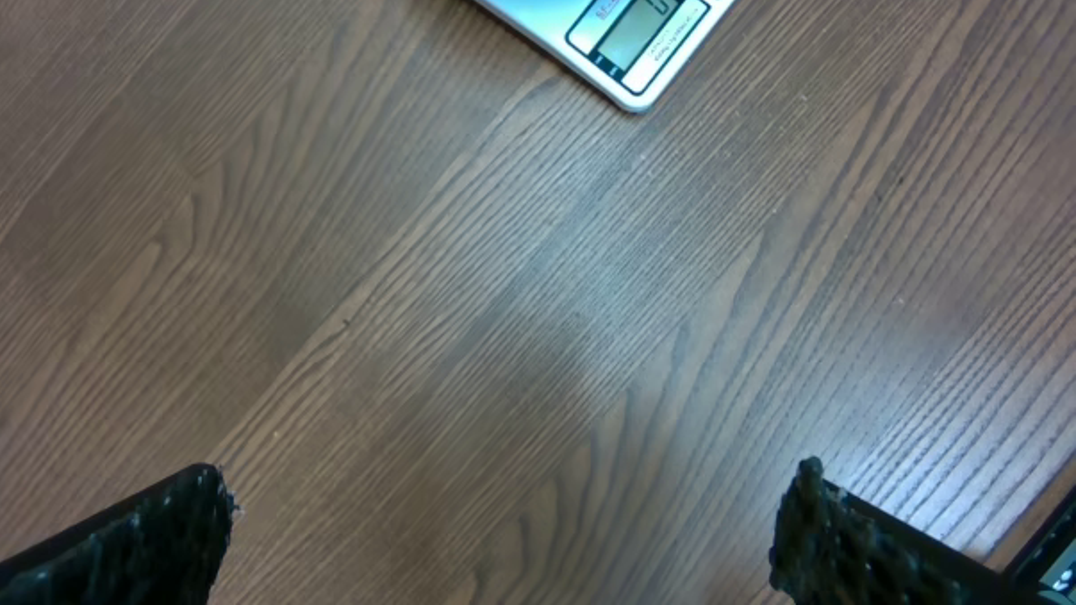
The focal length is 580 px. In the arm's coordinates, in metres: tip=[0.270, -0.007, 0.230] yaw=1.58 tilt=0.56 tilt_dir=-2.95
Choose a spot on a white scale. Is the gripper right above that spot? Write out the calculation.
White scale: pixel (621, 16)
Where the gripper would land: (554, 381)
Gap right in the image ≈ 0.039 m
Gap up in the image ≈ 0.208 m
Image right, in the arm's axes = (cos(yaw), sin(yaw)) = (cos(1.58), sin(1.58)) = (-0.009, 1.000)
Image up, in the arm's axes = (-sin(yaw), cos(yaw)) = (-1.000, -0.009)
Move = gap right × image right + gap up × image up = 0.039 × (-0.009, 1.000) + 0.208 × (-1.000, -0.009) = (-0.208, 0.037) m
Goal = tip + move = (0.270, -0.007) + (-0.208, 0.037) = (0.062, 0.030) m
Distance to move = √((-0.208)² + 0.037²) = 0.211 m
Lined up (within 0.02 m)? 0.211 ≥ 0.02, so no
